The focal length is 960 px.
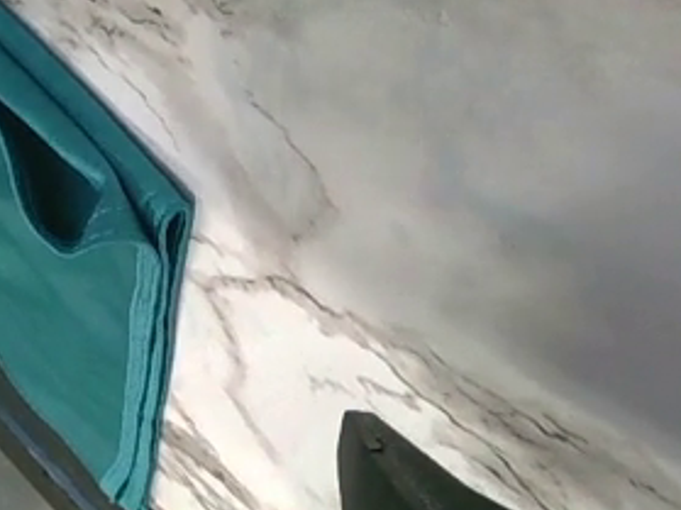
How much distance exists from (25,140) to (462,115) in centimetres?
13.9

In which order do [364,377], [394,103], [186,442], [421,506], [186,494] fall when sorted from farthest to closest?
[186,494] → [186,442] → [364,377] → [394,103] → [421,506]

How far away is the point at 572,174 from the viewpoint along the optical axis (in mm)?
127

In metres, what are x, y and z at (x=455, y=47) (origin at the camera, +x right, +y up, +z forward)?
(0.014, 0.027, 0.129)

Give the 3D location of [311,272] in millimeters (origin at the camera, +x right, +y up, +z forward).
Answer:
(-6, -3, 185)

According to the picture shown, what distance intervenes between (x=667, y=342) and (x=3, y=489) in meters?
0.57

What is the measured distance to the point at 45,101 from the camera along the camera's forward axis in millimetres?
215

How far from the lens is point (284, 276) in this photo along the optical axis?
193mm

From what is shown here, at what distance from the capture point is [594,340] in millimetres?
141

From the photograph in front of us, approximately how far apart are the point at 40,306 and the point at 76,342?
20 millimetres

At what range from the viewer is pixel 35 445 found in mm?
468

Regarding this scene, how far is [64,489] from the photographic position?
45.7cm

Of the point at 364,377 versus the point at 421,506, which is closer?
the point at 421,506

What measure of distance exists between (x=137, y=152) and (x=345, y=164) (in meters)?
0.07

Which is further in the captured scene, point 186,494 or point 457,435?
point 186,494

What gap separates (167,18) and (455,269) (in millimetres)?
69

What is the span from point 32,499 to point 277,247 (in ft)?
1.39

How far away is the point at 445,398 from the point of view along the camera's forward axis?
0.18 m

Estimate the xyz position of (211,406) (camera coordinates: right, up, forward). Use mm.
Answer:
(-36, -42, 261)

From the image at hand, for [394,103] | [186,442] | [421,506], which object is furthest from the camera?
[186,442]

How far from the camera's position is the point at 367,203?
16.1 centimetres

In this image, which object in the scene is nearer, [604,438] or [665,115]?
[665,115]

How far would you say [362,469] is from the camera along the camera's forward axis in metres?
0.13
